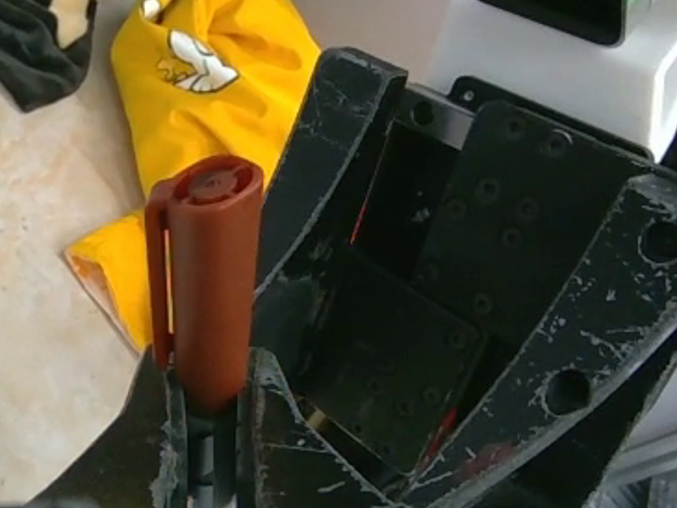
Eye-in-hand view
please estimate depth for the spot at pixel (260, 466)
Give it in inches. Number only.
3.5
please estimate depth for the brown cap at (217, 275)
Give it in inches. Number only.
4.2
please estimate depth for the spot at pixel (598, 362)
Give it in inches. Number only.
6.4
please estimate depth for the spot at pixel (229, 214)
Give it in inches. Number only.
4.1
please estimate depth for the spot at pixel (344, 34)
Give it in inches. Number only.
32.5
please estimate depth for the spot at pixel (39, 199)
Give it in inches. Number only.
21.8
